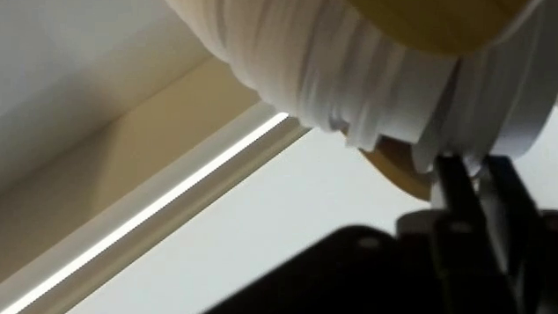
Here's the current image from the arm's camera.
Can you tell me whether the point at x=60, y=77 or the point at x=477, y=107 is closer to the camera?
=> The point at x=477, y=107
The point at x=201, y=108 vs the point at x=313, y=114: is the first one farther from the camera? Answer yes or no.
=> Yes
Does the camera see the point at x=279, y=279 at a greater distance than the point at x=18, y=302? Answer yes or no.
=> No
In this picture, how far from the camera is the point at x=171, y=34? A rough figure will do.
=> 832 mm
